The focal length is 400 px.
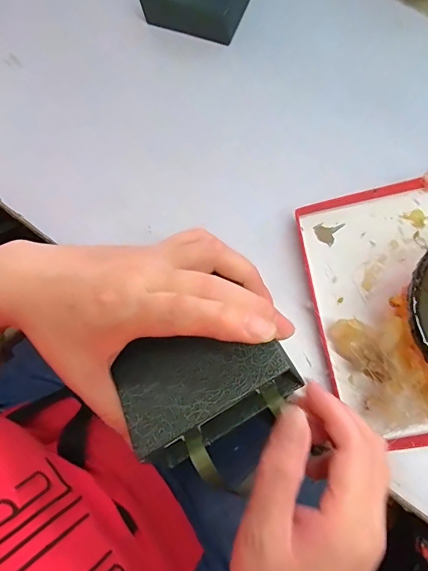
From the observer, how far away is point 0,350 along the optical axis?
643 millimetres

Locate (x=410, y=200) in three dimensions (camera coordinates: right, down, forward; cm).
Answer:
(16.7, -7.2, 32.4)

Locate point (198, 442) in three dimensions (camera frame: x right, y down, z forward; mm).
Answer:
(-8, 91, 239)

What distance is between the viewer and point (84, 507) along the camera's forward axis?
0.257 meters

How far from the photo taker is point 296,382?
234mm

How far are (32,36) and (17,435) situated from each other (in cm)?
57.6

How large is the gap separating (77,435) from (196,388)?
0.207 metres

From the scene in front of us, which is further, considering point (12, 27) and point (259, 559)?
point (12, 27)

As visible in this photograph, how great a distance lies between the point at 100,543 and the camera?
0.805 feet

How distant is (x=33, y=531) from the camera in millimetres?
225

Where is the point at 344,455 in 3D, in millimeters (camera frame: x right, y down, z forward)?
(66, 85, 200)

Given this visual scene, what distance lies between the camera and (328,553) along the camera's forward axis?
182 millimetres

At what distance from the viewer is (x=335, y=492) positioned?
0.632 ft

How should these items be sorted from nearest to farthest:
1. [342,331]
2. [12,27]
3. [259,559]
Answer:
[259,559], [342,331], [12,27]

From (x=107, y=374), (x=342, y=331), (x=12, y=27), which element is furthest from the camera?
(x=12, y=27)

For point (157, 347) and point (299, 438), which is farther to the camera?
point (157, 347)

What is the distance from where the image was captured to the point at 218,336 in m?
0.186

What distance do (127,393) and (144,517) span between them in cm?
17.8

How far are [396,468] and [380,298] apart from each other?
0.130 metres

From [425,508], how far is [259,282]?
0.218 meters

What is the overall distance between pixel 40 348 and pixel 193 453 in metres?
0.106

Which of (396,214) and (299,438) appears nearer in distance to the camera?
(299,438)

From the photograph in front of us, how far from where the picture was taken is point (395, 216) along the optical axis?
32.6cm
